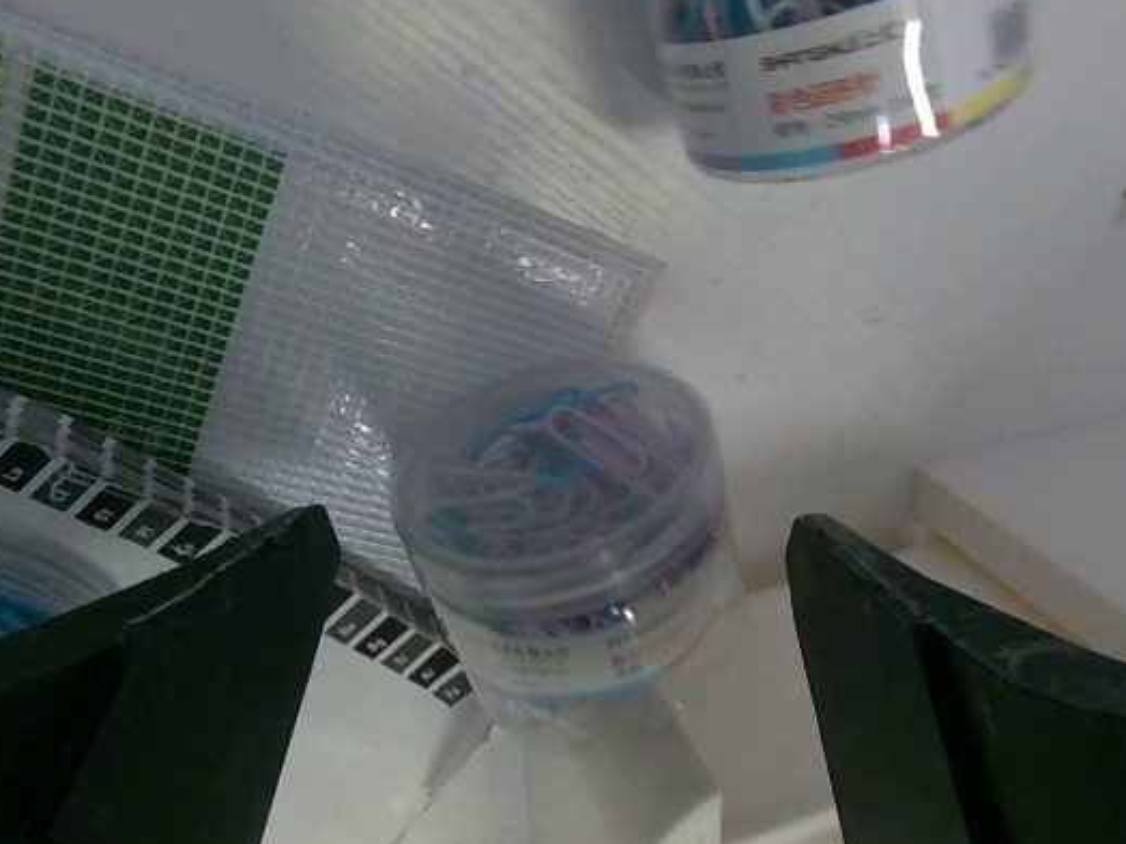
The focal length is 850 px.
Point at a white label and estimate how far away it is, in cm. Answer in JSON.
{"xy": [884, 76], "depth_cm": 11.8}
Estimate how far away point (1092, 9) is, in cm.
18.7
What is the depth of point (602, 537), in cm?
14.5
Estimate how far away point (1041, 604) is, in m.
0.20
